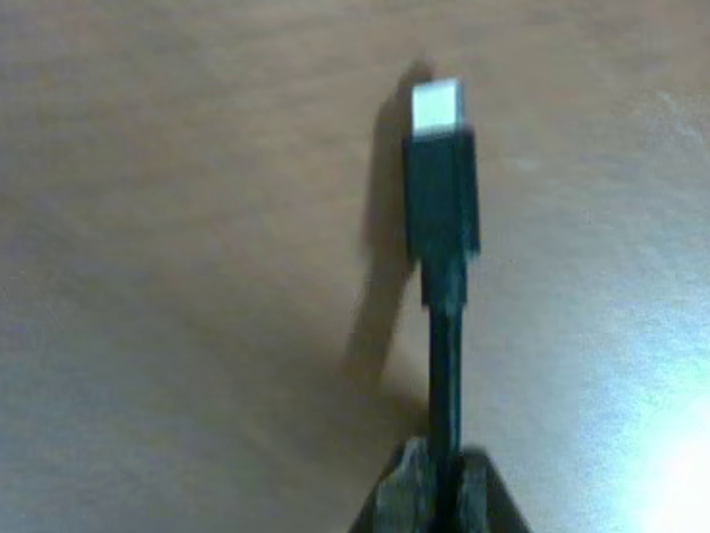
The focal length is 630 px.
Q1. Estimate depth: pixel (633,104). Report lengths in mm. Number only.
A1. 96

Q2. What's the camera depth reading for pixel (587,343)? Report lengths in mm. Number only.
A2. 100

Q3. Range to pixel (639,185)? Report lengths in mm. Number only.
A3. 97

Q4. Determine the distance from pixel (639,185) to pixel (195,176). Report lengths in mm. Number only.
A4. 71

